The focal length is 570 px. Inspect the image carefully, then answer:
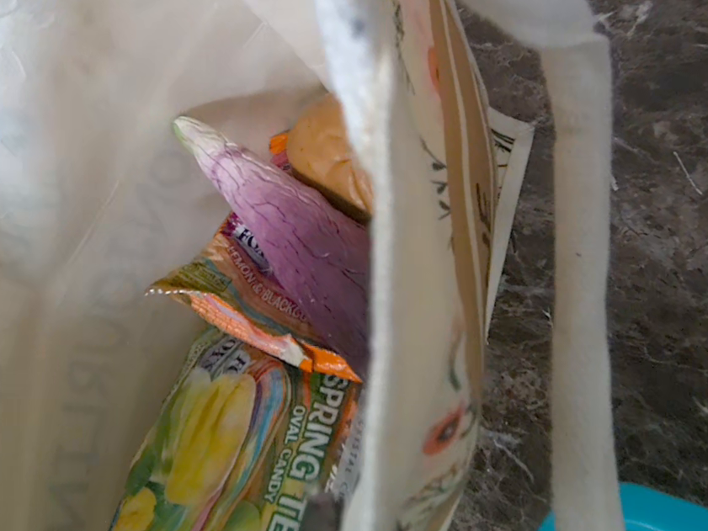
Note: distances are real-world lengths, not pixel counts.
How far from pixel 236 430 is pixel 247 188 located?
90 mm

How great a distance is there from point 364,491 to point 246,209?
0.539 feet

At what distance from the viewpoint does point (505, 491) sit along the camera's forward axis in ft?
1.025

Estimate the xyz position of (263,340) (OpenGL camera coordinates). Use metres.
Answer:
(-0.035, -0.026, -0.224)

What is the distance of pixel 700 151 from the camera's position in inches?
12.50

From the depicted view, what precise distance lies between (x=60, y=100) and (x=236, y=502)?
0.161 metres

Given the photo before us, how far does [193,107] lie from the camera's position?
251 millimetres

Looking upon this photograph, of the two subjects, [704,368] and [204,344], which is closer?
[204,344]

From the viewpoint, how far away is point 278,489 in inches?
8.74

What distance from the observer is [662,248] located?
1.027 ft

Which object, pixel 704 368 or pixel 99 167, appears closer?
pixel 99 167

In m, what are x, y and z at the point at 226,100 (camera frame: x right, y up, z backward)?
(-0.059, 0.072, -0.254)

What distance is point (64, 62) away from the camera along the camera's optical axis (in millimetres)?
207

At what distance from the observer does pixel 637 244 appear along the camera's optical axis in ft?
1.043

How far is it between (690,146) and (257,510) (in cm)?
29.1

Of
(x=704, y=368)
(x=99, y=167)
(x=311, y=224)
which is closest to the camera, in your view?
(x=311, y=224)

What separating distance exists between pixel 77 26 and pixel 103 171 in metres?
0.065

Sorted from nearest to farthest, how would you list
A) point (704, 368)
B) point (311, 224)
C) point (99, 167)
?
point (311, 224) → point (99, 167) → point (704, 368)

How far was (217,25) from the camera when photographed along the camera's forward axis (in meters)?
0.232

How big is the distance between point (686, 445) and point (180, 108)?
11.28 inches

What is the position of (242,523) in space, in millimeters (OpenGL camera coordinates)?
(-42, -89, -224)

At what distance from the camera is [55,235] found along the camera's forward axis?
245 mm

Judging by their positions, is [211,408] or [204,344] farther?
[204,344]
